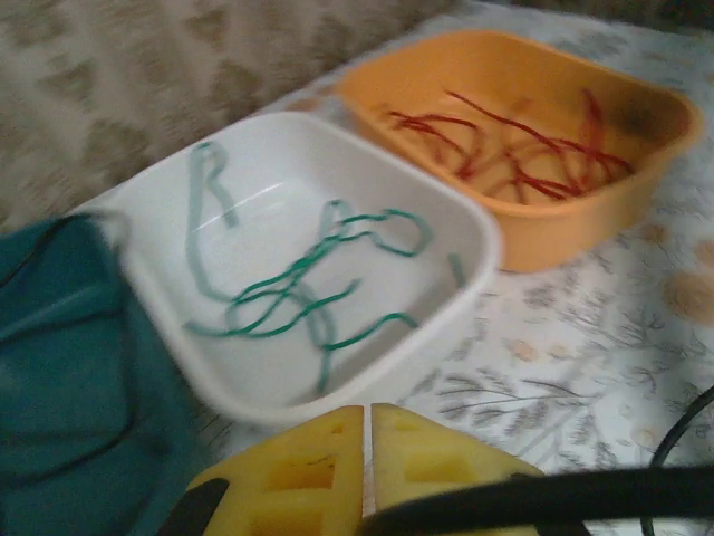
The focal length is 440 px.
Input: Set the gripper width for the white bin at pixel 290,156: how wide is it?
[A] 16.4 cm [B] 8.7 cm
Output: A
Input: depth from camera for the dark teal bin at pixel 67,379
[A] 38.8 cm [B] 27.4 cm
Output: B
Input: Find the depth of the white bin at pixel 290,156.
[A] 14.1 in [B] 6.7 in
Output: A
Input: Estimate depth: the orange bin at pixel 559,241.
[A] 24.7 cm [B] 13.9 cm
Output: A
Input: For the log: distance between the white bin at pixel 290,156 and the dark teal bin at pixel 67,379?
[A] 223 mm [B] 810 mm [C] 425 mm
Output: A
